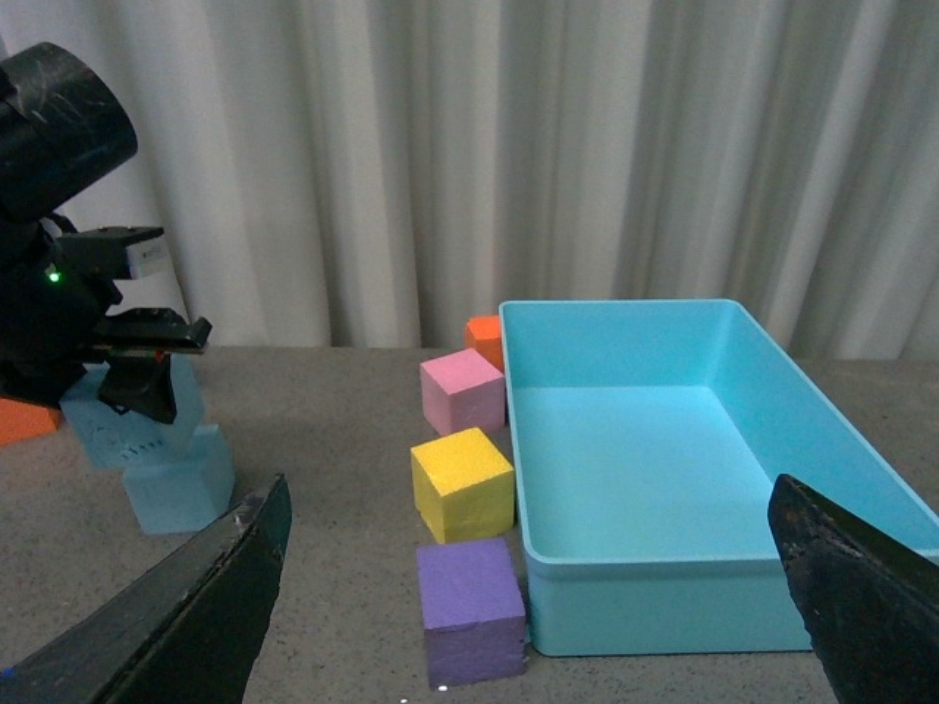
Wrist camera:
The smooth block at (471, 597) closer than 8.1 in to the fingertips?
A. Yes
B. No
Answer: B
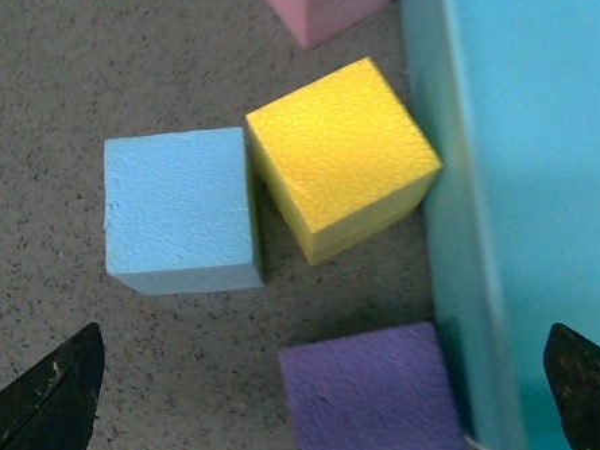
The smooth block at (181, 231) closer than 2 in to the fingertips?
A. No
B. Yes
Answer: A
